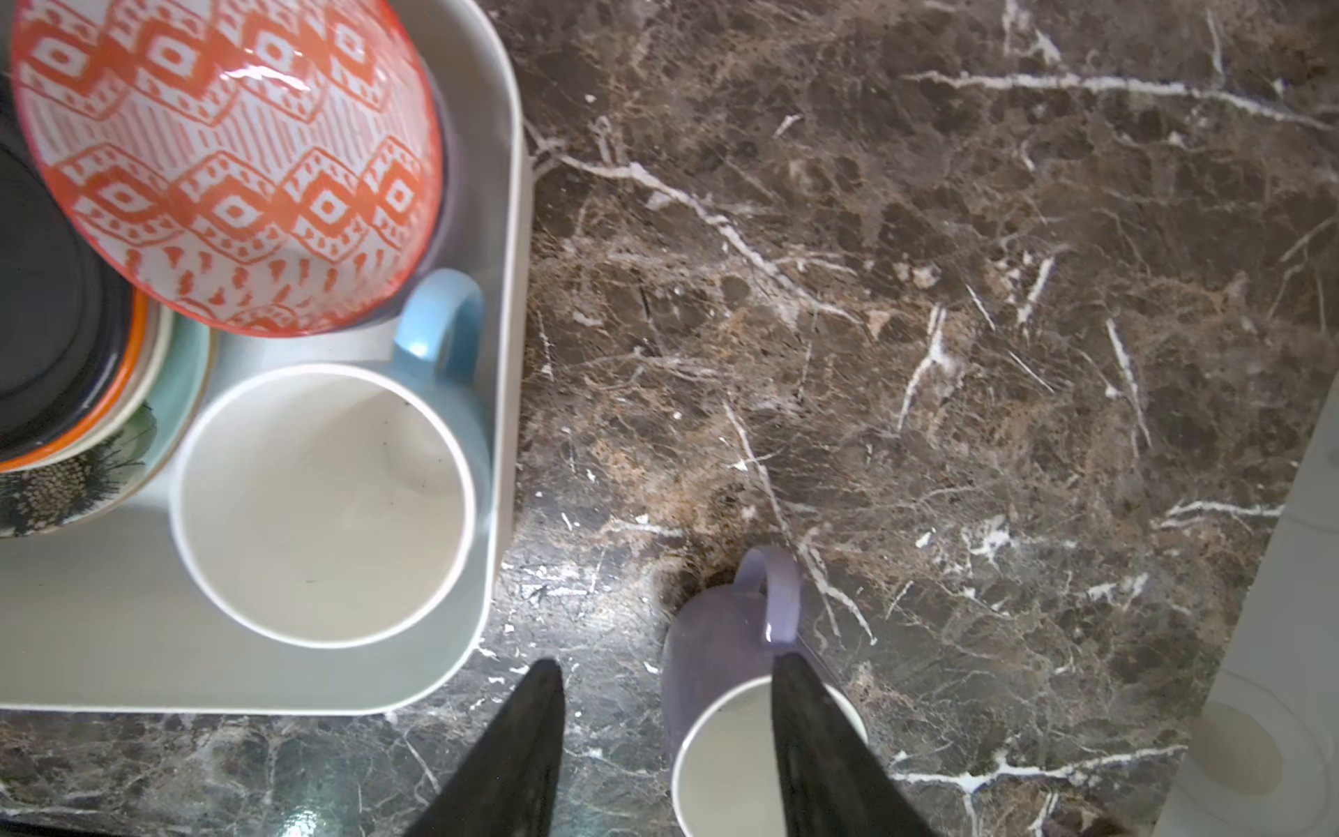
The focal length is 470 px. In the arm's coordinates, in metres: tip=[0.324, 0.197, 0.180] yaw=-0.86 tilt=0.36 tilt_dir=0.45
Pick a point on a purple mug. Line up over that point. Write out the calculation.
Purple mug: pixel (736, 626)
Spot straight below the gripper: (634, 473)
Error right in the picture ≈ 0.046 m
Error up in the picture ≈ -0.060 m
Picture right, in the arm's axes = (cos(yaw), sin(yaw)) = (cos(-0.86), sin(-0.86)) = (0.652, -0.758)
Picture up, in the arm's axes = (-sin(yaw), cos(yaw)) = (0.758, 0.652)
Move = error right · picture right + error up · picture up = 0.046 · (0.652, -0.758) + (-0.060) · (0.758, 0.652) = (-0.015, -0.074) m
New position = tip + move = (0.324, 0.197) + (-0.015, -0.074) = (0.309, 0.123) m
Length of the move = √((-0.015)² + (-0.074)²) = 0.076 m
Already lined up (within 0.02 m)? 0.076 ≥ 0.02, so no
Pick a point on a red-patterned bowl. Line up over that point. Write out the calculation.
Red-patterned bowl: pixel (234, 134)
Spot straight below the gripper: (634, 473)
Error right in the picture ≈ -0.152 m
Error up in the picture ≈ 0.140 m
Picture right, in the arm's axes = (cos(yaw), sin(yaw)) = (cos(-0.86), sin(-0.86)) = (0.652, -0.758)
Picture up, in the arm's axes = (-sin(yaw), cos(yaw)) = (0.758, 0.652)
Move = error right · picture right + error up · picture up = -0.152 · (0.652, -0.758) + 0.140 · (0.758, 0.652) = (0.007, 0.206) m
New position = tip + move = (0.324, 0.197) + (0.007, 0.206) = (0.331, 0.403) m
Length of the move = √(0.007² + 0.206²) = 0.206 m
Already lined up (within 0.02 m)? 0.206 ≥ 0.02, so no
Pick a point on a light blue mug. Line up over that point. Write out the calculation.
Light blue mug: pixel (309, 559)
Spot straight below the gripper: (634, 473)
Error right in the picture ≈ -0.117 m
Error up in the picture ≈ -0.005 m
Picture right, in the arm's axes = (cos(yaw), sin(yaw)) = (cos(-0.86), sin(-0.86)) = (0.652, -0.758)
Picture up, in the arm's axes = (-sin(yaw), cos(yaw)) = (0.758, 0.652)
Move = error right · picture right + error up · picture up = -0.117 · (0.652, -0.758) + (-0.005) · (0.758, 0.652) = (-0.080, 0.085) m
New position = tip + move = (0.324, 0.197) + (-0.080, 0.085) = (0.244, 0.282) m
Length of the move = √((-0.080)² + 0.085²) = 0.117 m
Already lined up (within 0.02 m)? 0.117 ≥ 0.02, so no
